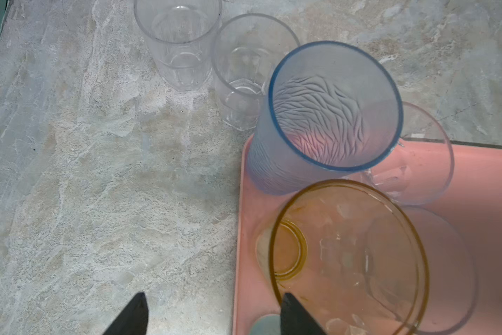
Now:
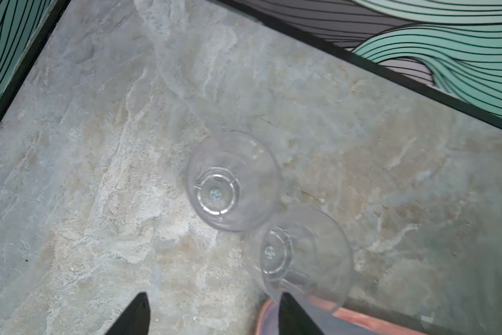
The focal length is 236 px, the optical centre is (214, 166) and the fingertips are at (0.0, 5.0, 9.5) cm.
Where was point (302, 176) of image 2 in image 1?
[265, 38]
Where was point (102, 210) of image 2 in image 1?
[88, 101]
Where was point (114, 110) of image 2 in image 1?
[84, 23]
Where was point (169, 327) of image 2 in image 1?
[163, 180]
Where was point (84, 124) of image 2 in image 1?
[60, 39]
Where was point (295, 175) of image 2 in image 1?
[258, 39]
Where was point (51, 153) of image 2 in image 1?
[38, 67]
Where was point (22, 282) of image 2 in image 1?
[34, 166]
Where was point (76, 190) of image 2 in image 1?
[64, 90]
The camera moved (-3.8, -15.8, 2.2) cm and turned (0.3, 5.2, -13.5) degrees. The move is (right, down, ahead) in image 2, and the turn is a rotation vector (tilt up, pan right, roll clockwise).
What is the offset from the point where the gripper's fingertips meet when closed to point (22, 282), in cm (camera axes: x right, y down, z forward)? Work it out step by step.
In image 1: (34, 166)
Lens distortion: small
With the camera's turn undone = (34, 166) rotated by (-0.3, -5.2, 13.5) degrees = (3, 119)
Disparity in y = 119 - 282 = -163 px
Pixels from centre = 119 - 166 = -47 px
Depth = (focal length * move down - pixels from centre * move ahead) / disparity = (236 * (-15.8) - (-47) * 2.2) / (-163) = (-3728.8 - (-103.4)) / (-163) = -3625.4 / (-163) = 22.2 cm
Right of the camera ~ -18.0 cm
Down from the camera ~ 10.2 cm
From the fingertips = (right, down, depth) - fingertips = (-18.0, 10.2, 22.2) - (0.0, 5.0, 9.5) = (-18.0, 5.2, 12.7) cm
If I closed now, would that point be between the fingertips? no
